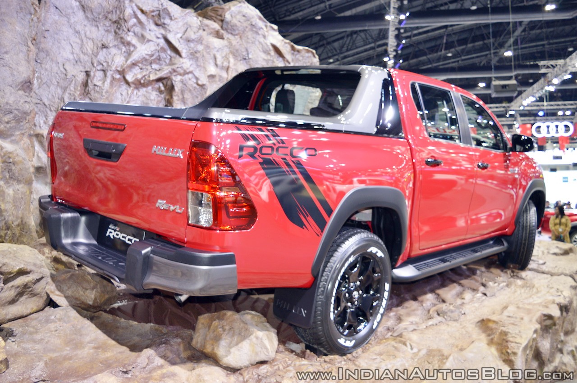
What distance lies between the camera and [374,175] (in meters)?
2.57

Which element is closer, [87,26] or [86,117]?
[86,117]

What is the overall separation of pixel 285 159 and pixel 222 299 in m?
1.63

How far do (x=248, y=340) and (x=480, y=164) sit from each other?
7.50 ft

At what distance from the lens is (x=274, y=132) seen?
213 cm

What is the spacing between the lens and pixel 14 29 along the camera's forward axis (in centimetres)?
450

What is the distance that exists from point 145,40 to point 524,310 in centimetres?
588

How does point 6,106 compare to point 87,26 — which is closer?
point 6,106

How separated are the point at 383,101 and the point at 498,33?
63.3 ft

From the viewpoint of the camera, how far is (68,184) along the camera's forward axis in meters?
2.66

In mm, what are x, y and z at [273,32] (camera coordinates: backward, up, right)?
(-8656, 3063, -281)

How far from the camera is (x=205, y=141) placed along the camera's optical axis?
191 cm

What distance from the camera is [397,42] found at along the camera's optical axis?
52.2ft

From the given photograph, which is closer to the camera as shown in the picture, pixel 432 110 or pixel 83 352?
pixel 83 352

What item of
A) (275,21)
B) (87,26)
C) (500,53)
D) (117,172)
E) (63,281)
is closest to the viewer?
(117,172)

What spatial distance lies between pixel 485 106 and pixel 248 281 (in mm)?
2915

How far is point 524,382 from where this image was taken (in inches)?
106

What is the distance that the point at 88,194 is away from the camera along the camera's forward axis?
98.7 inches

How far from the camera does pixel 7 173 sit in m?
4.21

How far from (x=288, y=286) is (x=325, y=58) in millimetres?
18216

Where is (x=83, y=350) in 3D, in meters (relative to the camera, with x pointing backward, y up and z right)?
(-2.51, -0.88, -1.14)

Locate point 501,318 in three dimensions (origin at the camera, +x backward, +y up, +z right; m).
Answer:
(-3.16, -0.89, 1.49)

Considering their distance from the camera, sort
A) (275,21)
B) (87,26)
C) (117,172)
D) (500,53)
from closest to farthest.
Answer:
(117,172), (87,26), (275,21), (500,53)
